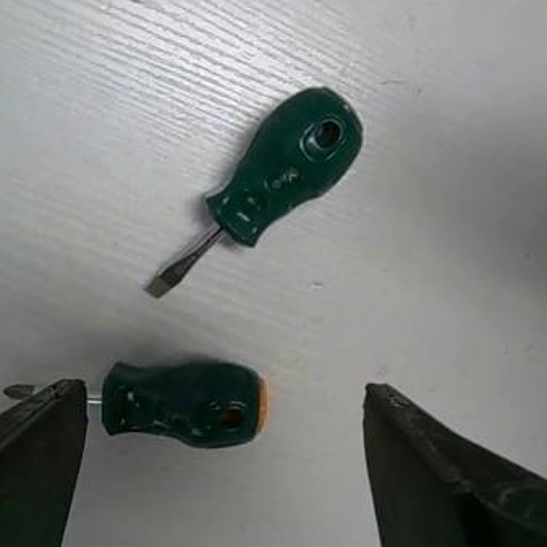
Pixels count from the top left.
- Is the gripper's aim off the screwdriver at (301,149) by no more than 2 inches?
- yes
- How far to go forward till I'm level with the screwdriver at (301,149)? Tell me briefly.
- The approach depth from the fingertips to the screwdriver at (301,149) is about 3.9 inches.
